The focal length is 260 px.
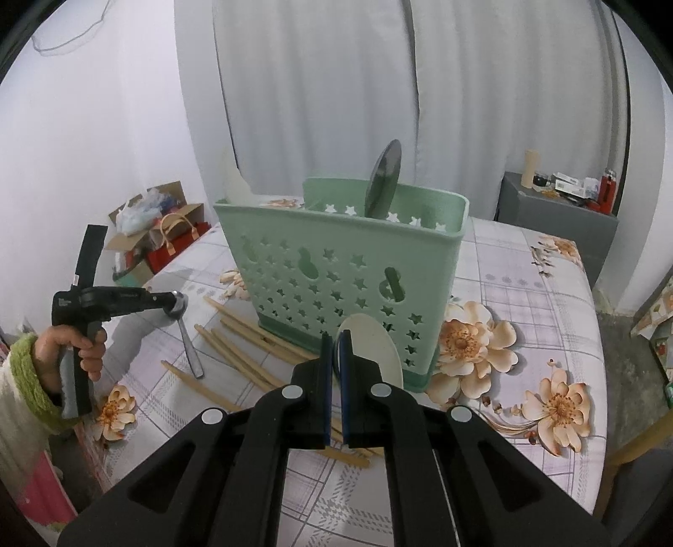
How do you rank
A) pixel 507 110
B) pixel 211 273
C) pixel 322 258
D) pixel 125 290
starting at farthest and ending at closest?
1. pixel 507 110
2. pixel 211 273
3. pixel 125 290
4. pixel 322 258

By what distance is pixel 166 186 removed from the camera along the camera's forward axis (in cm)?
112.1

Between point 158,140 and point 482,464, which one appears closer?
point 482,464

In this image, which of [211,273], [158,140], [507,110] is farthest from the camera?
[158,140]

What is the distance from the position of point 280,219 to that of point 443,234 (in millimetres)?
96

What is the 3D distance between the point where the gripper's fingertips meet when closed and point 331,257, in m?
0.05

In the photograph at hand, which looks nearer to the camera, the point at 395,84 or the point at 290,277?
the point at 290,277

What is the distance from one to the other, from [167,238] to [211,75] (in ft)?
2.82

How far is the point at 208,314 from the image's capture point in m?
0.29

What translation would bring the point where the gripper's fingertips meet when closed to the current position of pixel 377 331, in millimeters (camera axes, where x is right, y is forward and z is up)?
(23, 14, 6)

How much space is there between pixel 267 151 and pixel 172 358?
123.0 centimetres

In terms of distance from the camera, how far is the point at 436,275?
0.399 feet

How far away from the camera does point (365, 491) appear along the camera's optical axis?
130 millimetres

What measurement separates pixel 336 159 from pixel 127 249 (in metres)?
1.08

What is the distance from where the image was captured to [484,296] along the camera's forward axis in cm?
26.3

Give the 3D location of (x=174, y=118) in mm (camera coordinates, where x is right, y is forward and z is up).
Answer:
(-756, 878, 759)

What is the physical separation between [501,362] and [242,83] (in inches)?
57.35

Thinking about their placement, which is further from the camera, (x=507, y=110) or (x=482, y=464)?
(x=507, y=110)

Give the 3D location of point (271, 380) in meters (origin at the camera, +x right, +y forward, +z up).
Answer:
(-0.054, 0.209, -0.089)

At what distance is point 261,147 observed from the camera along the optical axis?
3.919 ft

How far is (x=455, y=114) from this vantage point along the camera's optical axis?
0.80 meters

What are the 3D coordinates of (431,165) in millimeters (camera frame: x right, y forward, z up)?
(408, 956, 470)

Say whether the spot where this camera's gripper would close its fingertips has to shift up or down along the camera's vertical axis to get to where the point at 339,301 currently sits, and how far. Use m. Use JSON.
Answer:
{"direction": "up", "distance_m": 0.020}

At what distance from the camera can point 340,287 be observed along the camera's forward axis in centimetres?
16.5

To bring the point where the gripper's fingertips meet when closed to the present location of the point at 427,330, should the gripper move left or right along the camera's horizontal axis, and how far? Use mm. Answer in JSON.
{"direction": "right", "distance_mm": 56}

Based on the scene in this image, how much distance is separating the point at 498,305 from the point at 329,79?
112.5 centimetres

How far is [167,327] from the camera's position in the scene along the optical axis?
0.28 meters
